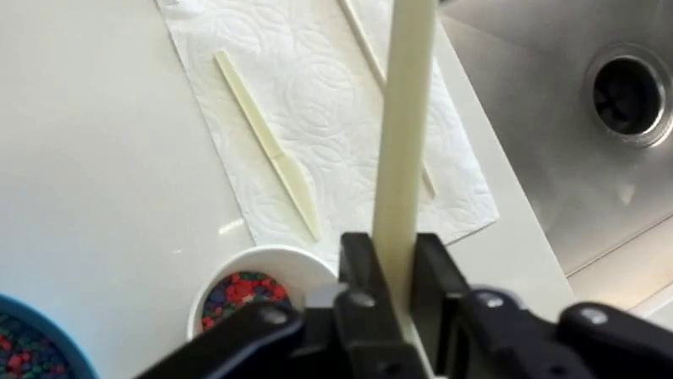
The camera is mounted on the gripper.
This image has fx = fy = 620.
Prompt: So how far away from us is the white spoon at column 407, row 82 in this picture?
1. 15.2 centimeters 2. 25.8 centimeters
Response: 1. 15.2 centimeters

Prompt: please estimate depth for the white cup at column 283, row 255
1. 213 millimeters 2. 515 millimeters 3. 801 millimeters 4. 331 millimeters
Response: 4. 331 millimeters

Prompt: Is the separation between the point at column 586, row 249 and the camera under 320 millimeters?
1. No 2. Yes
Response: 1. No

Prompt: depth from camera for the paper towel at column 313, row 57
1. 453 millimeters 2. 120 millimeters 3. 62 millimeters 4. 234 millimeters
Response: 1. 453 millimeters

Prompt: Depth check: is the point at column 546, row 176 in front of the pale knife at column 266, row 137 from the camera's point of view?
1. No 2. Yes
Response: 1. No

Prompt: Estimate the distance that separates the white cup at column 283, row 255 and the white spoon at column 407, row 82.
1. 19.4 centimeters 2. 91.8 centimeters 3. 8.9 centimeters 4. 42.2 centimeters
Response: 1. 19.4 centimeters

